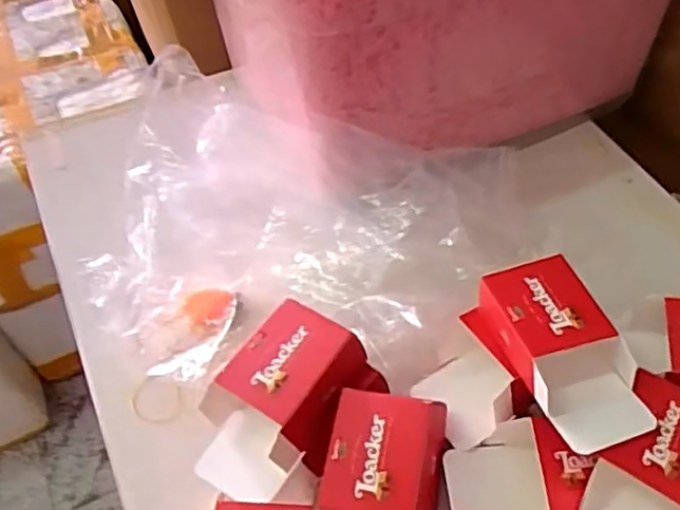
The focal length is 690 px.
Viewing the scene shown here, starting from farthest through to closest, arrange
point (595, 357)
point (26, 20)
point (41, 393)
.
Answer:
1. point (41, 393)
2. point (26, 20)
3. point (595, 357)

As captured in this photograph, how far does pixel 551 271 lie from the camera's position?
22.65 inches

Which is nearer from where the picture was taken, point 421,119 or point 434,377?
point 434,377

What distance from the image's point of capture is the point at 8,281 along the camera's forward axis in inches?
49.68

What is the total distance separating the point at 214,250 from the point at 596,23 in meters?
0.497

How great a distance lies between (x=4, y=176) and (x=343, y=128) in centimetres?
66.1

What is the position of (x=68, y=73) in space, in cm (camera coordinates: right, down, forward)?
(-45.6, -30.7, 124.2)

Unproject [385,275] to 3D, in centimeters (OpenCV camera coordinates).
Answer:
(4.9, 2.1, 73.3)

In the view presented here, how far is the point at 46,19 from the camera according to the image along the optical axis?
1.354 metres

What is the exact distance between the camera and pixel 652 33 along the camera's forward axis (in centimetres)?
84.4

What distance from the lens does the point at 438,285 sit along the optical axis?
717 millimetres

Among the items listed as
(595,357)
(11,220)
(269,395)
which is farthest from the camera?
(11,220)

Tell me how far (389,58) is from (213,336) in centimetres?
33.0

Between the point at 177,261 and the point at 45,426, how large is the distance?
0.876 metres

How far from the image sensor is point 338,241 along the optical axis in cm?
76.1

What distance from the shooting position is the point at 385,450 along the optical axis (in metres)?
0.555

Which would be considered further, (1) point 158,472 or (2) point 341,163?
(2) point 341,163

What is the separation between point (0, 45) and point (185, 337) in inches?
33.88

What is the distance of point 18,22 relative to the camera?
1.356m

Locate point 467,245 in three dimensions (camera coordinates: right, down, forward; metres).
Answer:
(0.135, -0.010, 0.724)

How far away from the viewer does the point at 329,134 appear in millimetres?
728

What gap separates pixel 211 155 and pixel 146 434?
31.0 cm

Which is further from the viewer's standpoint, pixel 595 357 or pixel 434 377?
pixel 434 377
